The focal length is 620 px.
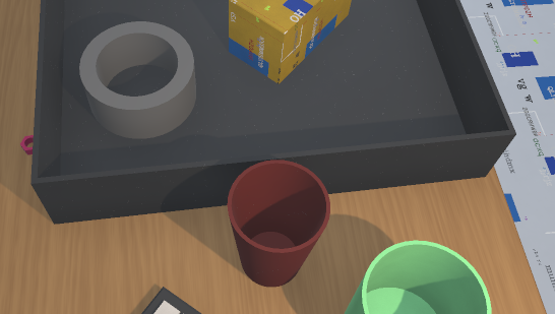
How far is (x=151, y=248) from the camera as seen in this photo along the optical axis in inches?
21.01

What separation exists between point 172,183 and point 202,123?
4.21 inches

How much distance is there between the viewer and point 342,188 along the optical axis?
56.7 cm

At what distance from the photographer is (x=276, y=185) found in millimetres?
488

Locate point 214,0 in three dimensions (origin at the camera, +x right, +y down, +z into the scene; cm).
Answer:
(-7.0, -17.4, 68.5)

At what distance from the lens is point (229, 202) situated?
0.45 meters

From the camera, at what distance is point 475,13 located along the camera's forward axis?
1.77m

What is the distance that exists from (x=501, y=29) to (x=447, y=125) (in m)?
1.26

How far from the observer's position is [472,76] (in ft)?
1.93

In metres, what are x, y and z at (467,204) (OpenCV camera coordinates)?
(0.175, 0.044, 0.577)

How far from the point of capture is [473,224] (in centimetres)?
56.7

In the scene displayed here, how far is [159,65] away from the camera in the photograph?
2.069ft

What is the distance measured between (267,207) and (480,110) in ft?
0.74

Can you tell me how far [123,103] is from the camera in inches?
21.58

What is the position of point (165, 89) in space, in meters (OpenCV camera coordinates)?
(-0.102, -0.061, 0.559)
